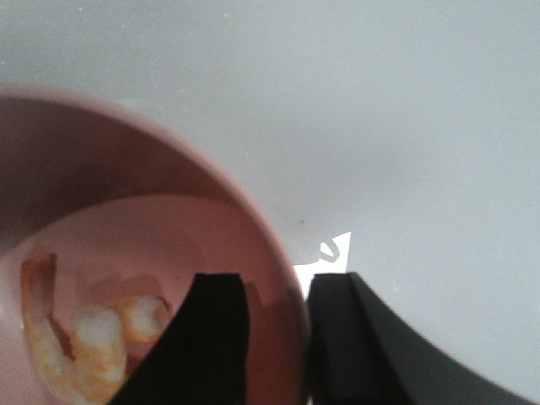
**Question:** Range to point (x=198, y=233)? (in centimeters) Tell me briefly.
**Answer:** The depth is 14.9cm.

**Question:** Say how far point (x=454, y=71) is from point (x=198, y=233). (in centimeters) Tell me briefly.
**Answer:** Approximately 10.9cm.

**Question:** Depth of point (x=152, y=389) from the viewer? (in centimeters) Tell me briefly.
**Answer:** The depth is 7.0cm.

